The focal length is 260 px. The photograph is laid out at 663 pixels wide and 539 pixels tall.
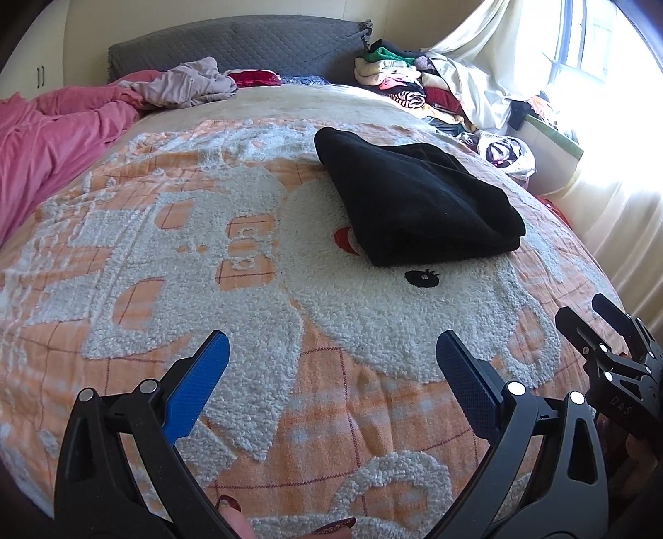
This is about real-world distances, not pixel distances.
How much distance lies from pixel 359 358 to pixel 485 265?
17.4cm

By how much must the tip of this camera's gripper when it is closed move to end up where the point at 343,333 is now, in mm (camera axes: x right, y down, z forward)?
(8, 10, 31)

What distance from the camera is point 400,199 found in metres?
0.197

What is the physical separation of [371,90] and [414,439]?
1.947 meters

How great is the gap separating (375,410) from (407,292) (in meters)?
0.099

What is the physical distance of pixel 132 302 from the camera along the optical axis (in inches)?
6.19

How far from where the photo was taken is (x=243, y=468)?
0.318 feet

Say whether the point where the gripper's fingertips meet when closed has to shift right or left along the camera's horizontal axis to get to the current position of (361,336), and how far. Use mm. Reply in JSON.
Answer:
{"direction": "right", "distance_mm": 21}

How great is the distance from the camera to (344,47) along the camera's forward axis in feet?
4.788

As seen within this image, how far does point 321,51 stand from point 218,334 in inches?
84.42

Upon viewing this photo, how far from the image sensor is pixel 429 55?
4.317ft

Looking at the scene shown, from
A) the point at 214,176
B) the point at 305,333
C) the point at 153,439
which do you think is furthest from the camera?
the point at 214,176

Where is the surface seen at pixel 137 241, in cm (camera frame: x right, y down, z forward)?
(-20.0, -2.4, 20.7)

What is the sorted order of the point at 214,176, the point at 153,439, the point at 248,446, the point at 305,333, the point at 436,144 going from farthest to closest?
the point at 436,144 → the point at 214,176 → the point at 305,333 → the point at 248,446 → the point at 153,439

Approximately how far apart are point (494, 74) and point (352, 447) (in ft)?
7.634

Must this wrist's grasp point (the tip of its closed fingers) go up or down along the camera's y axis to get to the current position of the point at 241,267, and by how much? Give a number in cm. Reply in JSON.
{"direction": "up", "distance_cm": 3.2}

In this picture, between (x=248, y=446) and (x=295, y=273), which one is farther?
(x=295, y=273)

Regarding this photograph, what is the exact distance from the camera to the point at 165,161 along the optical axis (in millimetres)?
322

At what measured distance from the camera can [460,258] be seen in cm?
23.3

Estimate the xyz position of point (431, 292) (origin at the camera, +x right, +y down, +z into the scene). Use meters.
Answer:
(0.084, 0.023, 0.201)

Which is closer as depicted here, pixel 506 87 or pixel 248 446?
pixel 248 446

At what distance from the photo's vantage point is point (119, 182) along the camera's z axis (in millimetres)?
281

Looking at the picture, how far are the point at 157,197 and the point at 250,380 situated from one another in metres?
0.268

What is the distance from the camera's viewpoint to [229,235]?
0.750ft

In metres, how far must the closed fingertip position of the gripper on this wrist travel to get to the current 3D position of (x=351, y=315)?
0.044

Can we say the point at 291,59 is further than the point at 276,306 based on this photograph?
Yes

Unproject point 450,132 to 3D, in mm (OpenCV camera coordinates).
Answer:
(842, -928, 1490)
